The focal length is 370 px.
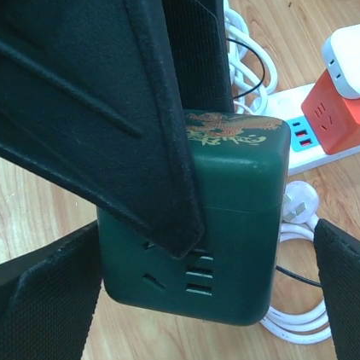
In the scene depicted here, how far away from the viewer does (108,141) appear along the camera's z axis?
0.294ft

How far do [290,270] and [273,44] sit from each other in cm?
25.8

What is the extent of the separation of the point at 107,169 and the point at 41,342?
4.9 centimetres

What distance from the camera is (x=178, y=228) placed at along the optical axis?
0.094 m

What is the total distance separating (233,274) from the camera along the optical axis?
0.106 metres

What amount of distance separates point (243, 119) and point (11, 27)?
0.067 meters

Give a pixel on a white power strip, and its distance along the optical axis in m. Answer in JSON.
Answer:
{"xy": [334, 158], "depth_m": 0.345}

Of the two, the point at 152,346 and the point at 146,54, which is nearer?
the point at 146,54

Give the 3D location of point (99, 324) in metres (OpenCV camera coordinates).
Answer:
(-0.061, 0.111, 0.291)

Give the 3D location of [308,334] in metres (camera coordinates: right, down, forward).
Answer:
(0.108, 0.129, 0.295)

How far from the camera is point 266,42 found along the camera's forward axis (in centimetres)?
41.4

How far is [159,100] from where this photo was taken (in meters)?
0.082

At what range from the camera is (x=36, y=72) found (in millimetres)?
83

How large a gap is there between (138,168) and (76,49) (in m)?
0.030

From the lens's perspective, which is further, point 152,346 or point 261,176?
point 152,346

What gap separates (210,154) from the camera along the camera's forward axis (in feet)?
0.313

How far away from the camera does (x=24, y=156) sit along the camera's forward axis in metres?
0.092

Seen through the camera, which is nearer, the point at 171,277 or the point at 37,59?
the point at 37,59
